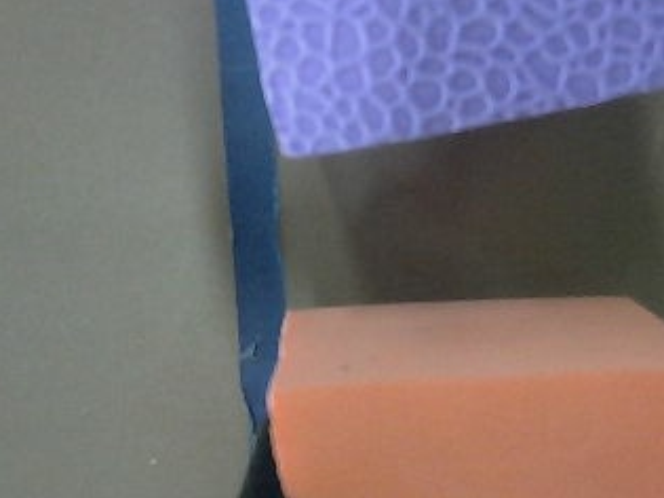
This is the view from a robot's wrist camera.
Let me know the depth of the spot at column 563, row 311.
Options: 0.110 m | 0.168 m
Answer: 0.168 m
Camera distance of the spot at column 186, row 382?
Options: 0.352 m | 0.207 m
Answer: 0.207 m
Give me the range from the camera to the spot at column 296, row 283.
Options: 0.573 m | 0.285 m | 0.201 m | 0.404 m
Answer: 0.201 m
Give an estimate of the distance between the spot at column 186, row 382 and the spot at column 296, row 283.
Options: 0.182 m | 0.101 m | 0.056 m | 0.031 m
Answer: 0.031 m
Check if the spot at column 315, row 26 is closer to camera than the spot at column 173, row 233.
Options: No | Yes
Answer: Yes
